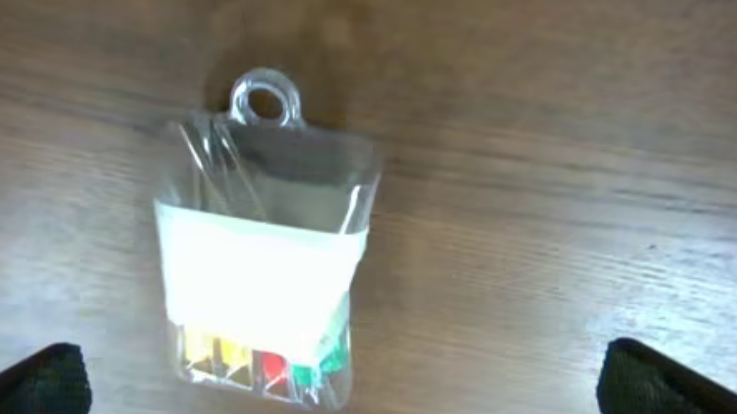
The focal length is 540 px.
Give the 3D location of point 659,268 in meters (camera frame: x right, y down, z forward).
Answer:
(0.105, 0.022, 0.199)

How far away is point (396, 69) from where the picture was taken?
17.1 centimetres

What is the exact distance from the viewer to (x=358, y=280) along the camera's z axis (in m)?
0.21

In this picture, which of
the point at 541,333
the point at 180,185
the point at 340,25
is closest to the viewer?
the point at 340,25

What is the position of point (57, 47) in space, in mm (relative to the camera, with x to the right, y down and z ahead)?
(-105, -54, 174)

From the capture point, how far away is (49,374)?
84 millimetres

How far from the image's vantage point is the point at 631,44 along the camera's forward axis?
163mm

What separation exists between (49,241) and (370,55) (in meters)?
0.15

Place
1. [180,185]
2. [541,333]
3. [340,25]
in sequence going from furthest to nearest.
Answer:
1. [541,333]
2. [180,185]
3. [340,25]

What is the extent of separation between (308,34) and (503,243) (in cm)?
10.1

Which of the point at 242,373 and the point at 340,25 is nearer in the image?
the point at 340,25

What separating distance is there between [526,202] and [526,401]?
9.5cm

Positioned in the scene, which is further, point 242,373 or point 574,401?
point 574,401

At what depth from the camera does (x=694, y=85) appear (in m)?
0.17

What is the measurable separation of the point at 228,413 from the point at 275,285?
11.4cm

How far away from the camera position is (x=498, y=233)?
19.7cm

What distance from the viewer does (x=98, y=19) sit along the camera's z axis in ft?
0.56

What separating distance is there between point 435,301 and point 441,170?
56 mm

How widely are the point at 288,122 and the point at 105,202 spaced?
0.264ft

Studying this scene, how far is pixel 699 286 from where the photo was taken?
20.2 cm

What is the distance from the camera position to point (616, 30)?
161mm

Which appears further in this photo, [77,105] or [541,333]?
[541,333]

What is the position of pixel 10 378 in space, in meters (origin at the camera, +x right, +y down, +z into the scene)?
(-0.051, 0.025, 0.076)
